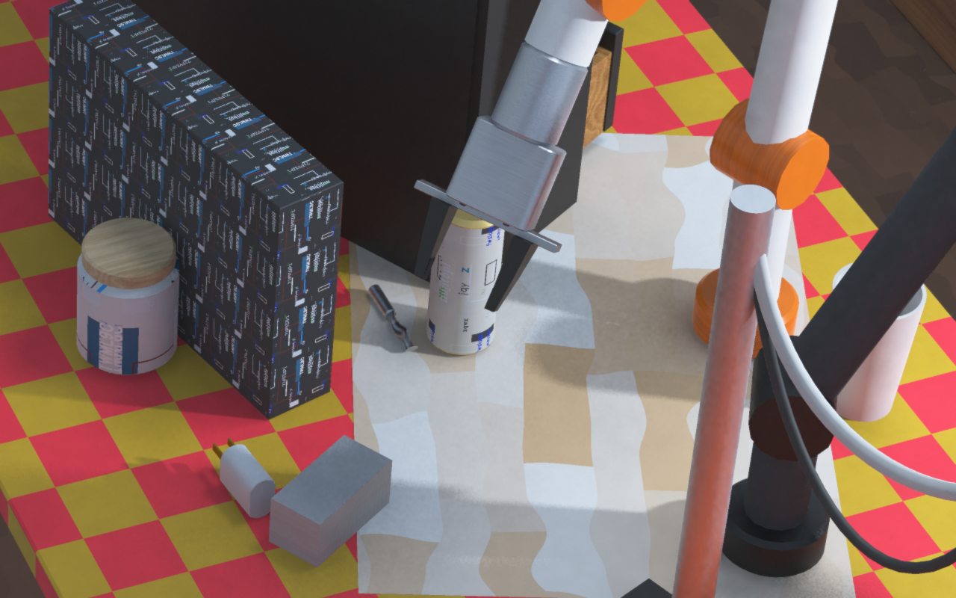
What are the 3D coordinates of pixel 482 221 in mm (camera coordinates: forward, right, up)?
(2969, 4, 58)

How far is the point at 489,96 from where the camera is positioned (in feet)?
9.831

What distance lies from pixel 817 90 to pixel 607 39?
159.8 centimetres

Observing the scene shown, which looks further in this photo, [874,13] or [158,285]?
[874,13]

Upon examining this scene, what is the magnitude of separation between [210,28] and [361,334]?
0.912ft

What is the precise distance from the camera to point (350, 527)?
287.7cm

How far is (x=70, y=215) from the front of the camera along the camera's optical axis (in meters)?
3.117

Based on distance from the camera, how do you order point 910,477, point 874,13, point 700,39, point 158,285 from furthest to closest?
point 874,13 > point 700,39 > point 158,285 > point 910,477

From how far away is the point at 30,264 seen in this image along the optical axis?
310.0cm

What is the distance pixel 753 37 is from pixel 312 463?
2070 mm

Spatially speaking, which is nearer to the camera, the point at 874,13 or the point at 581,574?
the point at 581,574

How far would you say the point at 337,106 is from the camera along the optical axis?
3080mm

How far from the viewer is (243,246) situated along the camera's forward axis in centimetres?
291.1

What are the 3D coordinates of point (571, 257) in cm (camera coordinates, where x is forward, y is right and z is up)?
(315.6, 7.5, 3.3)

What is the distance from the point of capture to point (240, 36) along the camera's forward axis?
310.8 cm

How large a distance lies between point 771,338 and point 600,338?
50.3cm

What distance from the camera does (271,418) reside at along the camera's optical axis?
9.772ft
